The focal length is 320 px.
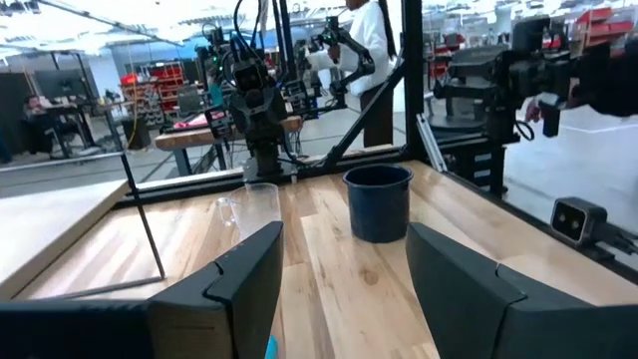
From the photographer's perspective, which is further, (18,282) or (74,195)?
(74,195)

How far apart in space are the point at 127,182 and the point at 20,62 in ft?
16.907

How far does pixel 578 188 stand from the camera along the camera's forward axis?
7.889ft

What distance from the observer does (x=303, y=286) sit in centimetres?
39.3

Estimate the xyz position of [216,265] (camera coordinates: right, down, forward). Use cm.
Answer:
(-2.3, 1.8, 7.1)

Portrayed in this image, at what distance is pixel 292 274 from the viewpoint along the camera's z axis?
1.380 feet

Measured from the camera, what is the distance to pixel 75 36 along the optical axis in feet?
13.272

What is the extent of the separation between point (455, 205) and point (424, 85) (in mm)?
346

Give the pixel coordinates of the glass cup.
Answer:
[253,203]

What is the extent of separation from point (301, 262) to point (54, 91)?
5102 millimetres

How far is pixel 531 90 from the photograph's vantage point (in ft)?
2.434

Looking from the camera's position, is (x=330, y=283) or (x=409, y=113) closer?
(x=330, y=283)

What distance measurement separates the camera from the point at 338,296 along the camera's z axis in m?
0.369

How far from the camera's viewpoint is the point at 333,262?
0.435 metres

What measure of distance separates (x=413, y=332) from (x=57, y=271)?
53.1 centimetres

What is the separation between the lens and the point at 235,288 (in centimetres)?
6.1

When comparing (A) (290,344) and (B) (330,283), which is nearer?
(A) (290,344)

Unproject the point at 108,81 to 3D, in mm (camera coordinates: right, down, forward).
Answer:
(-2720, -1289, 4081)
